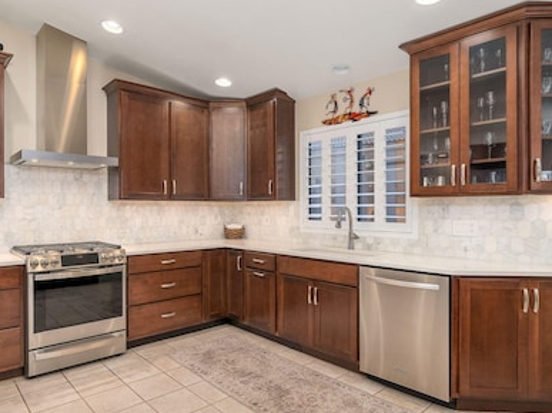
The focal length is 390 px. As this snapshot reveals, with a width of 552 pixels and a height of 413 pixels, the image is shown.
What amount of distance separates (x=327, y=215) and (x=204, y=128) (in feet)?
5.45

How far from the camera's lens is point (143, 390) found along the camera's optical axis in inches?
106

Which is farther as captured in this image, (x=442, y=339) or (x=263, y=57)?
(x=263, y=57)

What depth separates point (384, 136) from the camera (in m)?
3.62

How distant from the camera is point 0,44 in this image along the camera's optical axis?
9.90 feet

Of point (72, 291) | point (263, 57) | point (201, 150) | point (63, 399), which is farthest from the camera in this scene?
point (201, 150)

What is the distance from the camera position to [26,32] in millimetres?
3364

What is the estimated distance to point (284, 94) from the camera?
4.20 m

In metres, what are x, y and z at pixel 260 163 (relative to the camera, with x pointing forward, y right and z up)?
(4.25, -0.19, 0.47)

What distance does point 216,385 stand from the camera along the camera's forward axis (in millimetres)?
2826

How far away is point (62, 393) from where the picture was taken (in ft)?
8.48

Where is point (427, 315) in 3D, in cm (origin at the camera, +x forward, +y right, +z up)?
(271, 98, -73)

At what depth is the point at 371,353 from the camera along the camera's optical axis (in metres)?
2.98

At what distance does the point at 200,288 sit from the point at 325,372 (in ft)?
4.90

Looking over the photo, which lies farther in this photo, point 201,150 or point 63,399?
point 201,150

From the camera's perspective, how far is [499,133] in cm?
275

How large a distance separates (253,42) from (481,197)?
7.23 ft

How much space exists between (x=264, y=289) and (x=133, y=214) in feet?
5.38

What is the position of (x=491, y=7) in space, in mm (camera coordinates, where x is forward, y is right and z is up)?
(2653, 1346, 1263)

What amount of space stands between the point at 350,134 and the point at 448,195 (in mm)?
1247

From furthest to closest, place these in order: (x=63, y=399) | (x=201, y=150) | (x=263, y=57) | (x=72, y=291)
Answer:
(x=201, y=150) → (x=263, y=57) → (x=72, y=291) → (x=63, y=399)

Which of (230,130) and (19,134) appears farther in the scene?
(230,130)

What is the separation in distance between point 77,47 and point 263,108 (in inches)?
75.6
